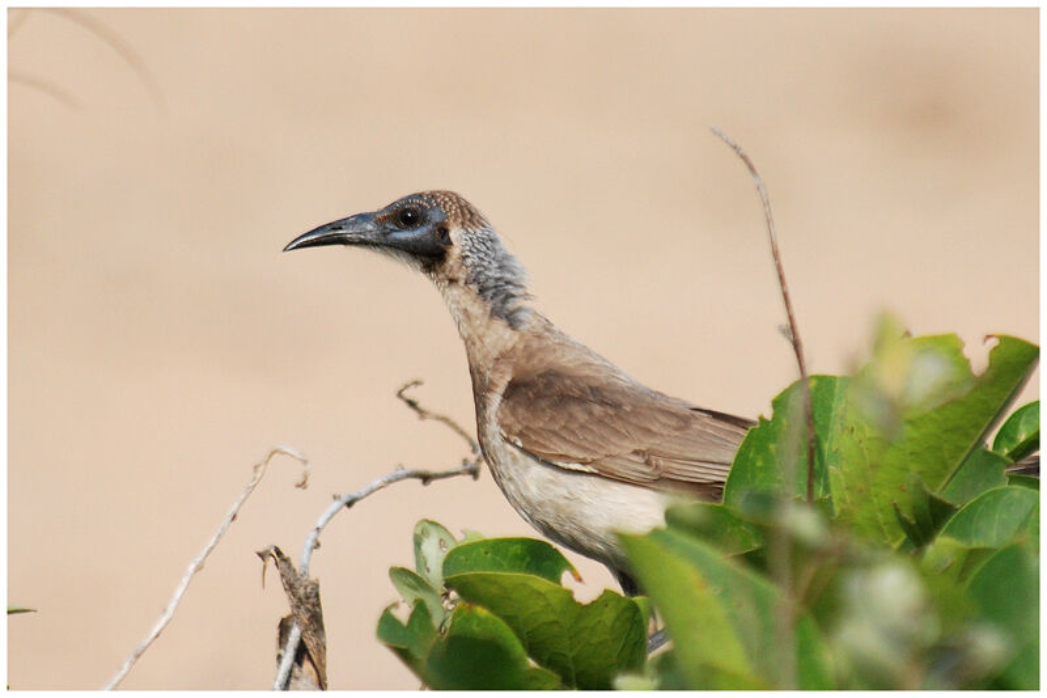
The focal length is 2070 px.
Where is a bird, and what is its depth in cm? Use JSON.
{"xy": [547, 388], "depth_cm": 72.6}
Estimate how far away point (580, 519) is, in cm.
69.0
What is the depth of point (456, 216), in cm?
77.1
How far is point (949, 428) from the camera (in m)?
0.437
